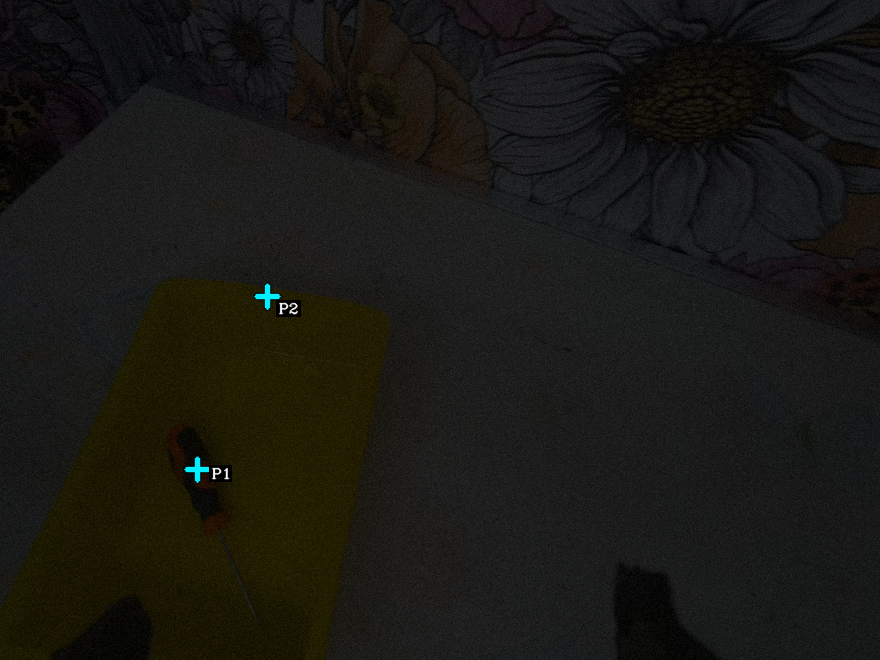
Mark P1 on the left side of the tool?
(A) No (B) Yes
B
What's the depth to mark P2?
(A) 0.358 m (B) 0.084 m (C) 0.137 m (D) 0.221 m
A
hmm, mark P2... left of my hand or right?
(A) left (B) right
A
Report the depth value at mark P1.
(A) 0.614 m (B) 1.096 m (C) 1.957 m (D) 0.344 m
D
